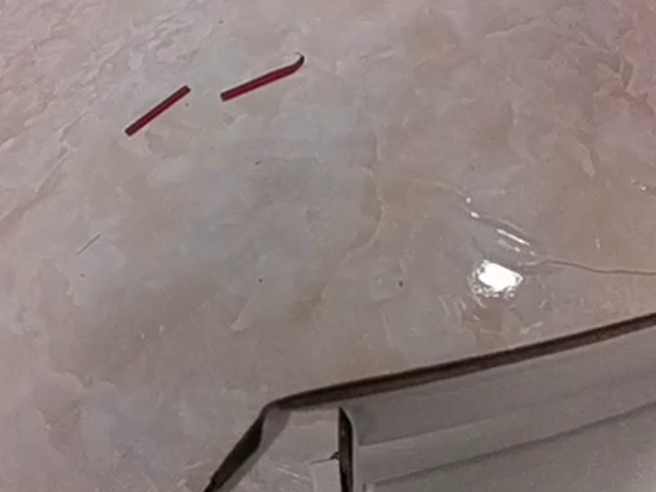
How far is pixel column 299, row 383 from where the picture was taken?
A: 5 inches B: 11 inches C: 3 inches D: 7 inches
-> D
Quick one: depth of pixel column 646, row 447?
A: 6 inches B: 4 inches
-> A
Assess if pixel column 642, row 274 is at a larger distance from the camera than pixel column 169, row 6.
A: Yes B: No
-> B
